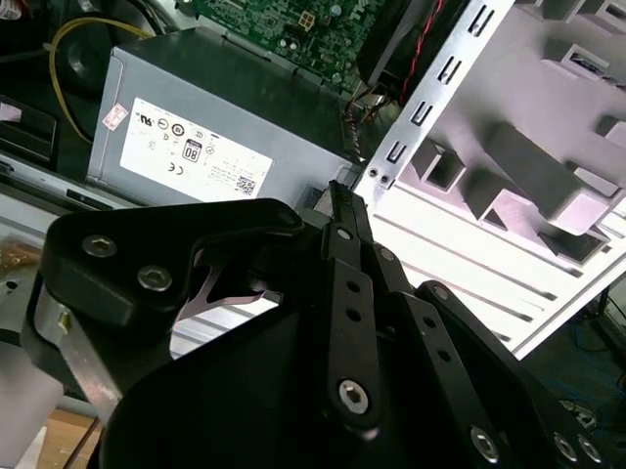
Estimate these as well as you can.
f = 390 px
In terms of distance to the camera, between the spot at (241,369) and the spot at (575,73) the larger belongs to the spot at (575,73).
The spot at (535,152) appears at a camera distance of 291 millimeters.
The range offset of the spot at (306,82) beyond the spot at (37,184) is 112 millimeters.
